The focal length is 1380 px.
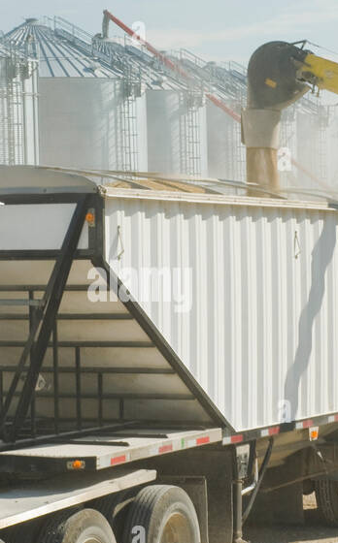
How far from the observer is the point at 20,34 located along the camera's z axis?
207 feet

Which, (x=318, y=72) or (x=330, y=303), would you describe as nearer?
(x=330, y=303)

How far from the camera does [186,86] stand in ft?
219

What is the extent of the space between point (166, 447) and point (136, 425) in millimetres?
1059

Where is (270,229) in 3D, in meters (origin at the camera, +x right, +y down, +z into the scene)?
(0.94, -0.39, 12.83)

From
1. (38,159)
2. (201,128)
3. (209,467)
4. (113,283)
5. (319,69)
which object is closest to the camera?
(113,283)

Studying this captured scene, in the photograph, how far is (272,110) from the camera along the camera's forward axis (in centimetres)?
2074

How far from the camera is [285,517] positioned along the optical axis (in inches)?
609

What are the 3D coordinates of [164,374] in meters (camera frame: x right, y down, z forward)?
(-0.04, 0.88, 11.74)

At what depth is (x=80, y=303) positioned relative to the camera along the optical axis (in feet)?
36.8

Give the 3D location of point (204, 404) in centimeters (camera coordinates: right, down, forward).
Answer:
(30, 113, 1169)

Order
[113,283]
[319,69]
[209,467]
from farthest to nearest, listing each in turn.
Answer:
[319,69], [209,467], [113,283]

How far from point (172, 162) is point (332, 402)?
5158 centimetres

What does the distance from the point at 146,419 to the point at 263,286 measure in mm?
1656

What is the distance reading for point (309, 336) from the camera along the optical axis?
13626mm

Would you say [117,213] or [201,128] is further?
[201,128]

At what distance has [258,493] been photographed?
47.7ft

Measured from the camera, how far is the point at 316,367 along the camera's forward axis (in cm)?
1381

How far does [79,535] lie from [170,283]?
223 cm

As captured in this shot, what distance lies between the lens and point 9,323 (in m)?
12.2

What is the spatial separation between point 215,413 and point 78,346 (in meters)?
1.31

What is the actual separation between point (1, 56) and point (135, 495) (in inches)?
1757
